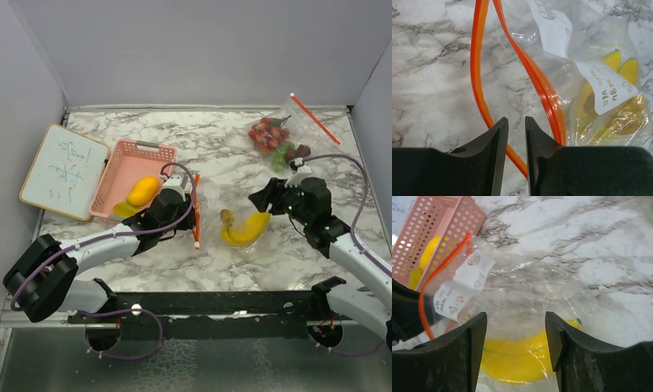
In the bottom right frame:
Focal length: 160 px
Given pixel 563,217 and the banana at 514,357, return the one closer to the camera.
banana at 514,357
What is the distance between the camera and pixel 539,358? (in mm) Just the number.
236
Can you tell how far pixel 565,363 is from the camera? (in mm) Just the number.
89
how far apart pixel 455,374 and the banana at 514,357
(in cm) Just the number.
17.8
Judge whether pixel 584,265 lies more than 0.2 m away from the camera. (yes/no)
yes
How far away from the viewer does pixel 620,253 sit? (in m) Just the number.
0.242
